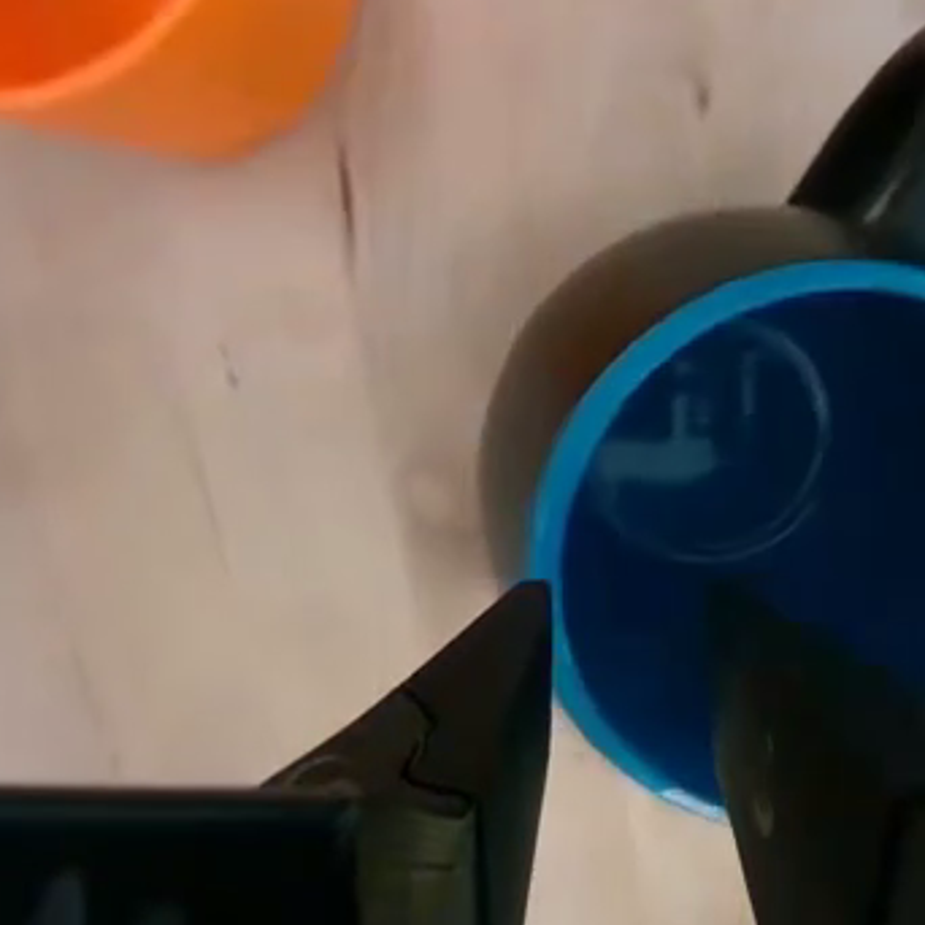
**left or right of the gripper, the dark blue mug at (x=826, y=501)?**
Right.

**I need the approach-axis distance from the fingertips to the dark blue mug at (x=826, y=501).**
8.5 cm.

